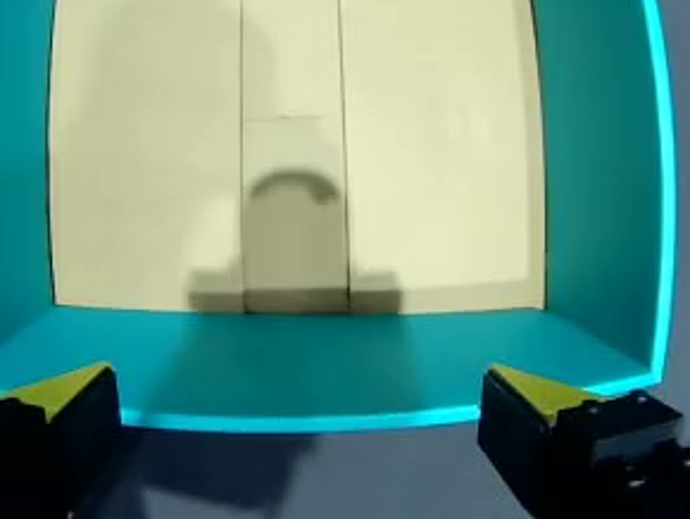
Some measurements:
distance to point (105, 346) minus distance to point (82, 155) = -4.7 centimeters
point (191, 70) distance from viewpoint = 30.9 centimeters
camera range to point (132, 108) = 31.0 centimeters
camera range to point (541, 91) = 33.0 centimeters
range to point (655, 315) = 22.0 centimeters
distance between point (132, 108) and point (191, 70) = 4.9 centimeters
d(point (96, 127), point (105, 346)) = 15.2 centimeters
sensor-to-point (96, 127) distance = 31.0 centimeters
